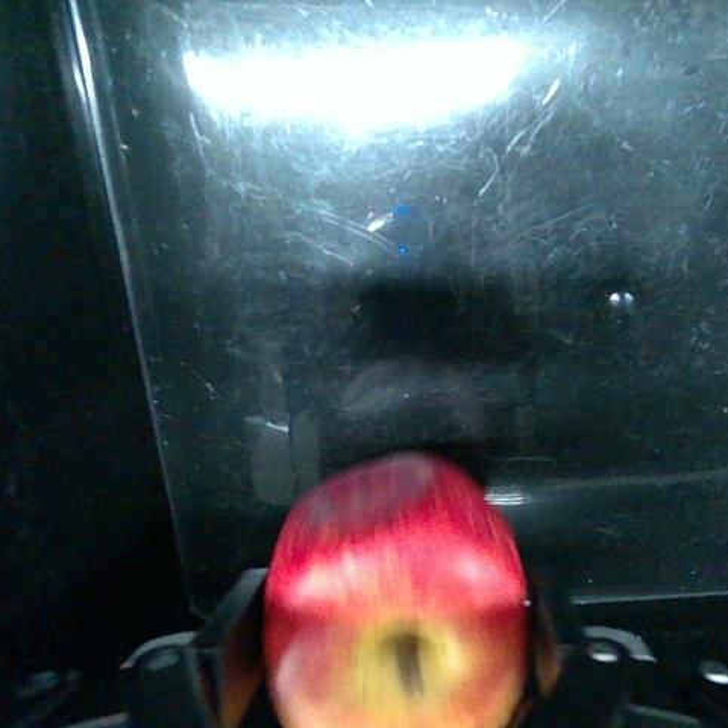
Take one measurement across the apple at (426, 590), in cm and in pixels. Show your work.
Actual span ≈ 6.1 cm
Opposite edges: (266, 590), (527, 590)
Span in pixels = 527 - 266 = 261 px
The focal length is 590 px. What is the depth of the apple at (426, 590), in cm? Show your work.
Distance = focal length × actual span / span in pixels = 590 × 6.1 / 261 = 13.8 cm
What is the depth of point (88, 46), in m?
0.154
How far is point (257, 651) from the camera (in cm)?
14.0
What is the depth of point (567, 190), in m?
0.171
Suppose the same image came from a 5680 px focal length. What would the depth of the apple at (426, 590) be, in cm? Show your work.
Distance = focal length × actual span / span in pixels = 5680 × 6.1 / 261 = 132.8 cm
